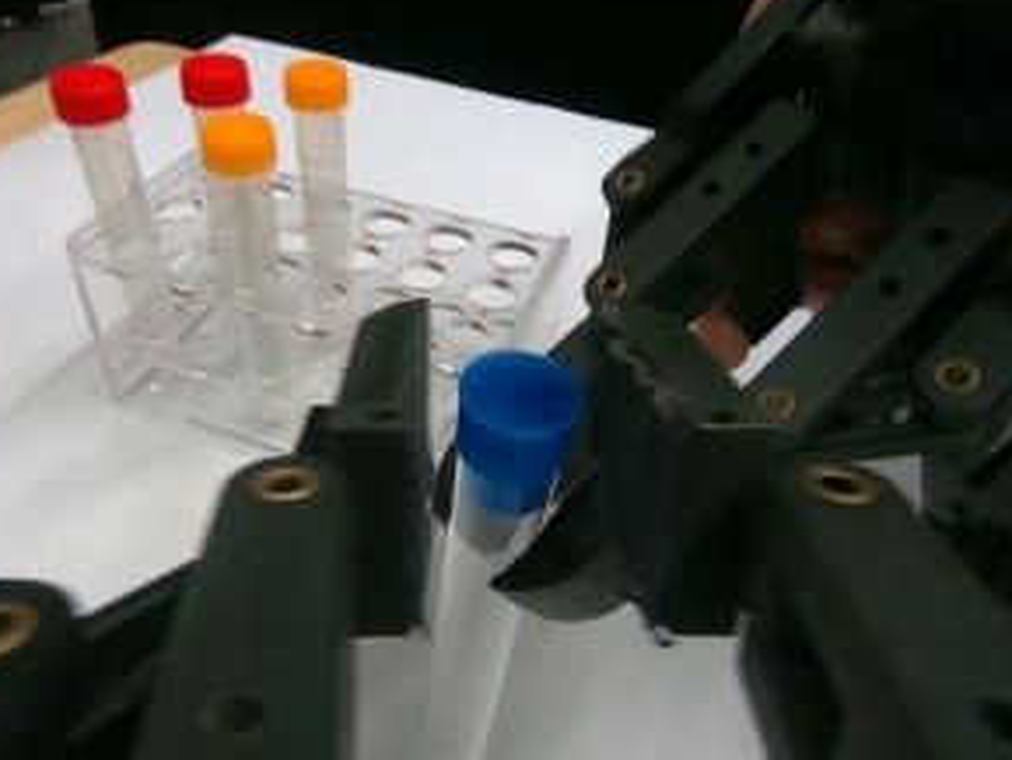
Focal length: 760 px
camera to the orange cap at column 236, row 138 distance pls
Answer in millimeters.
roughly 210 millimeters
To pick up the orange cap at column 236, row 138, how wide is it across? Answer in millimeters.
roughly 20 millimeters
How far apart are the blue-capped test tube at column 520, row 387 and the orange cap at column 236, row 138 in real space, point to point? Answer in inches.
roughly 5.5 inches
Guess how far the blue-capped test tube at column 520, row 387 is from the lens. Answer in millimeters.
roughly 104 millimeters
